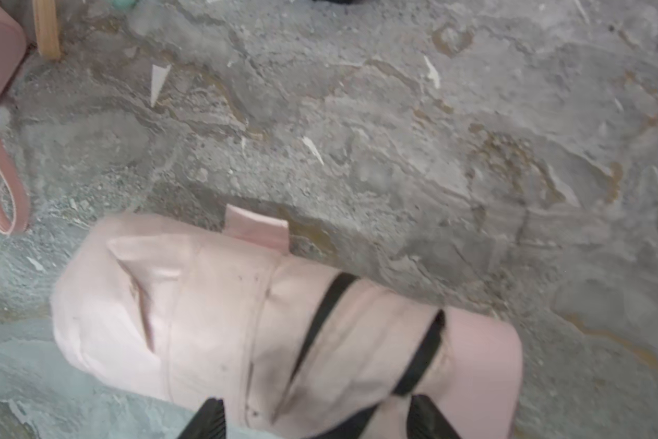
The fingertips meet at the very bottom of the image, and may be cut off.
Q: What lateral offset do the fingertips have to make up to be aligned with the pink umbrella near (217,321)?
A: Left 3.4 centimeters.
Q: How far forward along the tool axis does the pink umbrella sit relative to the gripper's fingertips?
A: 2.4 centimeters.
